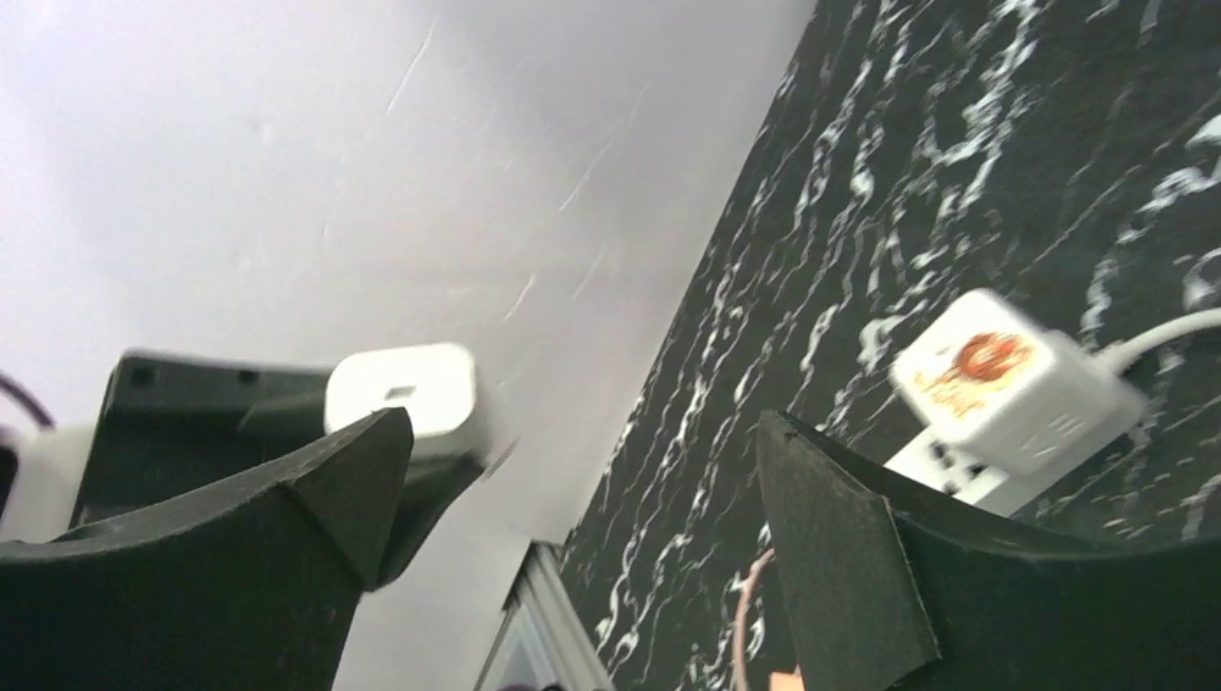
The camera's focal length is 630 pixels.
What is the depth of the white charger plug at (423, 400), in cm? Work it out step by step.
True size ~ 4.9 cm
Endpoints: (326, 399), (484, 402)
Size in pixels = sqrt((484 - 326)**2 + (402 - 399)**2) = 158 px
Depth = focal length * true size / size in pixels = 630 * 4.9 / 158 = 19.5 cm
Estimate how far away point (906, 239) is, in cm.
43.2
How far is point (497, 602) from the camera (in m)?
0.750
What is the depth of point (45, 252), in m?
0.496
